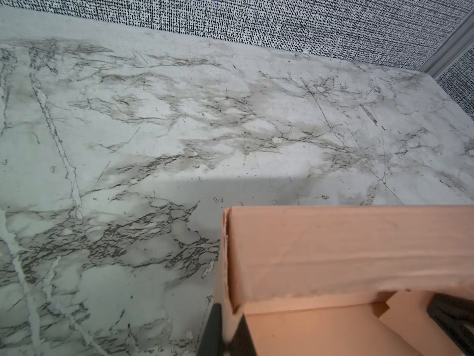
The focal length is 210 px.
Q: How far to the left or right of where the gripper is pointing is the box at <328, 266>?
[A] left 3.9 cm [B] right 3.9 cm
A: B
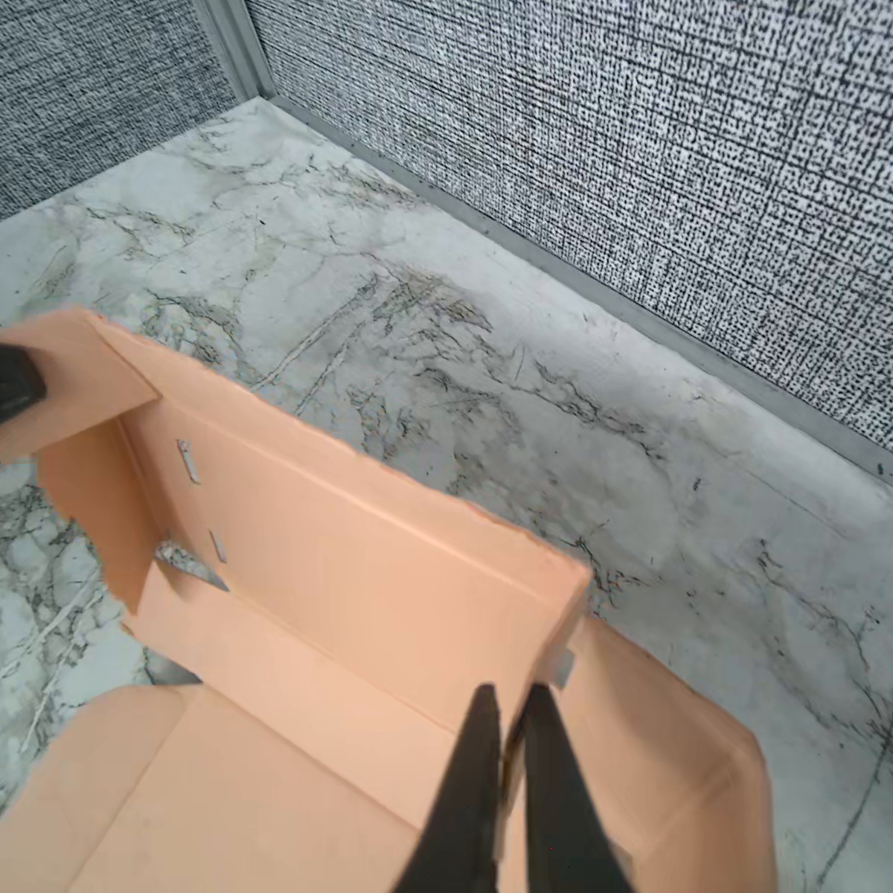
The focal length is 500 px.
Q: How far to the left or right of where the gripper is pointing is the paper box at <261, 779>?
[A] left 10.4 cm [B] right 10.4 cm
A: A
